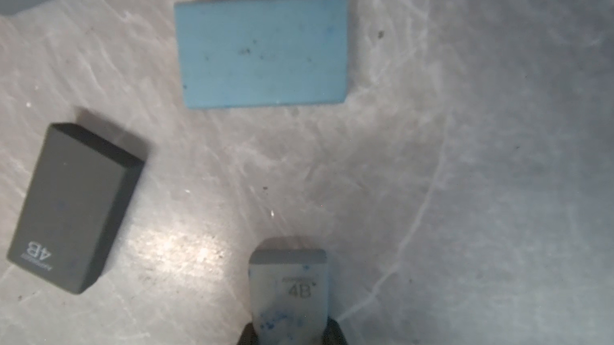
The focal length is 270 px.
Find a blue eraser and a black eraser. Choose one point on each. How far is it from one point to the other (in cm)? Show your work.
Blue eraser: pixel (262, 51), depth: about 7.1 cm
Black eraser: pixel (85, 175), depth: about 7.8 cm
Difference in the image plane: about 6.0 cm
Depth difference = 7.8 - 7.1 = 0.7 cm
Distance = sqrt(difference in the image plane^2 + depth difference^2) = sqrt(6.0^2 + 0.7^2) = 6.0 cm
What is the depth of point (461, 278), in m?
0.09
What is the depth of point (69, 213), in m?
0.08
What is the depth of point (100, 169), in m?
0.08
